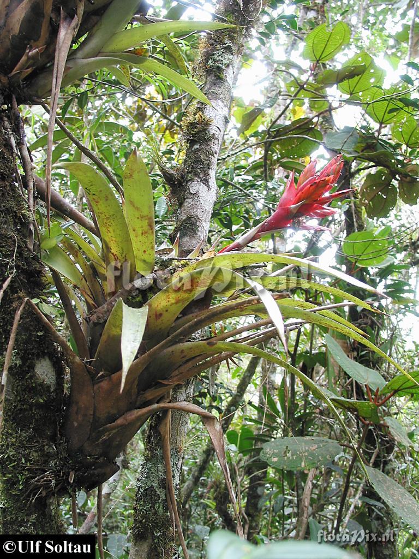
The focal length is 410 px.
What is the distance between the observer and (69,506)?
2.06 m

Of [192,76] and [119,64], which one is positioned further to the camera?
[192,76]

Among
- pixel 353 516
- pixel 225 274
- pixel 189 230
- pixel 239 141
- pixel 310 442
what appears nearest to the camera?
pixel 225 274

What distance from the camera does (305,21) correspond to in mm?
2275

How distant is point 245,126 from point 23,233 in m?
1.38

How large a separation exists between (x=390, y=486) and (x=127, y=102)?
238cm

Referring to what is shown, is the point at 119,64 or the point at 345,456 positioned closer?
the point at 119,64

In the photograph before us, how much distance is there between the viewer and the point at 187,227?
1.00m

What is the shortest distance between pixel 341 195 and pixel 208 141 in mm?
494

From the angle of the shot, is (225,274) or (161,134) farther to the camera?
(161,134)

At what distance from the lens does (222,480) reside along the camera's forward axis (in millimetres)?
1903

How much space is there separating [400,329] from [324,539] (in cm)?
102

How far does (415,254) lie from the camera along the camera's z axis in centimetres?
222

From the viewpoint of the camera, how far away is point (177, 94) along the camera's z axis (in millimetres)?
2059

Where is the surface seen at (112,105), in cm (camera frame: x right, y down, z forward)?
(-48, -85, 204)

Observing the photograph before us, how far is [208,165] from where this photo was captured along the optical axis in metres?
1.10

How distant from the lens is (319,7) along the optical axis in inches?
97.7

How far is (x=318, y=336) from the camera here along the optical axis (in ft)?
8.17

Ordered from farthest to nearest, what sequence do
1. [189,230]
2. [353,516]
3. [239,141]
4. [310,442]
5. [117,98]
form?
[239,141], [117,98], [353,516], [310,442], [189,230]

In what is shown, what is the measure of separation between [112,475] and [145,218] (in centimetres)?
43

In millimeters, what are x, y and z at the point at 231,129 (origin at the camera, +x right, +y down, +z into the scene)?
(133, -905, 2504)

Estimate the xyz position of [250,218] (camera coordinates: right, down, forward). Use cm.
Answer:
(17, -26, 177)

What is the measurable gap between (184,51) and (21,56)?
1.24 metres
